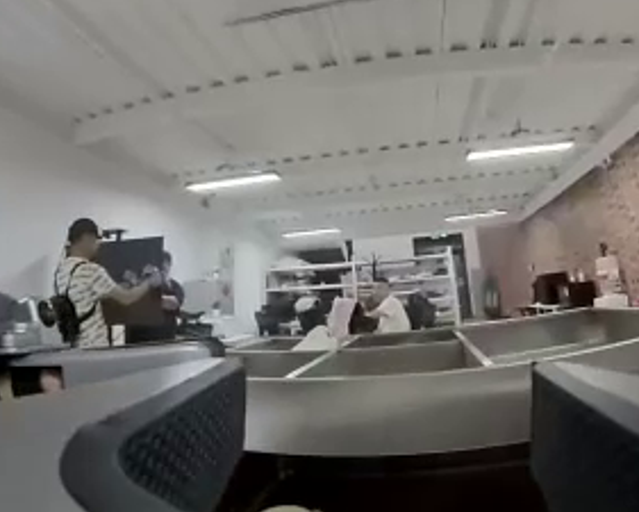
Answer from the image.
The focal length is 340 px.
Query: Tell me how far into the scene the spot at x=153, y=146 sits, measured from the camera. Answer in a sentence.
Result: I'd estimate 3.83 m.
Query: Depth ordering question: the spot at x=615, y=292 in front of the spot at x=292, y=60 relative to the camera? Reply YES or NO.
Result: NO
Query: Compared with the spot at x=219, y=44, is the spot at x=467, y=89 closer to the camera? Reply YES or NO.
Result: NO
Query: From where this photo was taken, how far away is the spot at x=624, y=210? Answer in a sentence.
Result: That's 2.91 m.
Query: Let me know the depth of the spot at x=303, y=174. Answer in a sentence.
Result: The camera is 4.43 m from the spot at x=303, y=174.
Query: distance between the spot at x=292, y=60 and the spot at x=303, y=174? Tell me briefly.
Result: Approximately 2.07 m.
